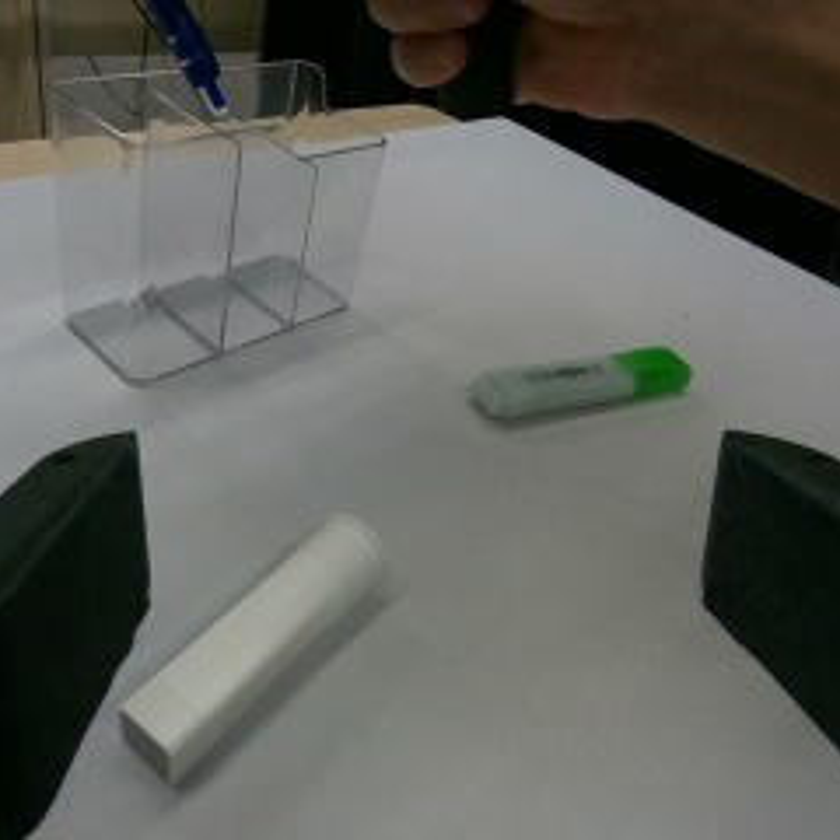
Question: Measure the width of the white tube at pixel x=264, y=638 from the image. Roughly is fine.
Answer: Around 2 centimetres, I'd say.

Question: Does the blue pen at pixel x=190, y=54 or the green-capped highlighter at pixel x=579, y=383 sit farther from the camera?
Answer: Probably the green-capped highlighter.

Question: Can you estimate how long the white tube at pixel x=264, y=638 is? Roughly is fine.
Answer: Around 9 centimetres, longest side.

